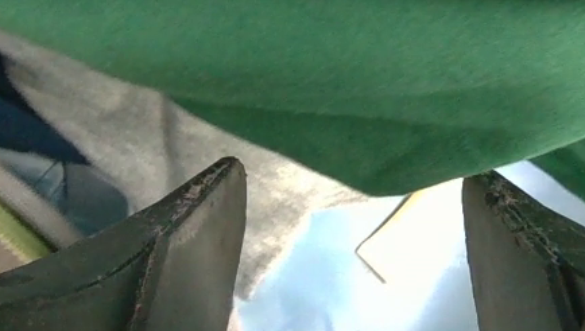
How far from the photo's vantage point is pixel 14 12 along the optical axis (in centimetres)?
9.5

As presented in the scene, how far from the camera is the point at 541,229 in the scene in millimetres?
95

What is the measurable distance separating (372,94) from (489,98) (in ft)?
0.057

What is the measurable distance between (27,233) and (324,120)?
0.073 metres

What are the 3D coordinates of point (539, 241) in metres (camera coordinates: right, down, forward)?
(0.039, 0.012, 0.090)

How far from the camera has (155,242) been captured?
0.313ft

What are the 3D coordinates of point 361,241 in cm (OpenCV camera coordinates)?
(3.7, 3.9, 30.9)

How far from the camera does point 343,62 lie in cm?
8.3

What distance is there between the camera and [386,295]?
12.22 inches

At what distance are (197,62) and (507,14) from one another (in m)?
0.045

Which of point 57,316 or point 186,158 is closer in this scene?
point 57,316

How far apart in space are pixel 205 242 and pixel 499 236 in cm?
5.5

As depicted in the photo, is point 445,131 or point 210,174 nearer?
point 445,131

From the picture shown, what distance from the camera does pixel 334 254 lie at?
0.976 ft

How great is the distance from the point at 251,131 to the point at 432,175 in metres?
0.037

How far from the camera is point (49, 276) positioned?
81 mm

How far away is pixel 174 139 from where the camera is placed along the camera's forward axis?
0.233 metres

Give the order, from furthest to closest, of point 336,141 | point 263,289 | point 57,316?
point 263,289, point 336,141, point 57,316

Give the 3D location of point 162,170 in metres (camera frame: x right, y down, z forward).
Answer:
(-0.051, 0.001, 0.241)

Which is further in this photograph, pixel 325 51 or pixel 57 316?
pixel 325 51

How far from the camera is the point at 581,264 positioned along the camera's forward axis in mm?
78

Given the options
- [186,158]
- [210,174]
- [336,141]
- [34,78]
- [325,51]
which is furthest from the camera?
[186,158]

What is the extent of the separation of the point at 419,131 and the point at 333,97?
0.074 feet
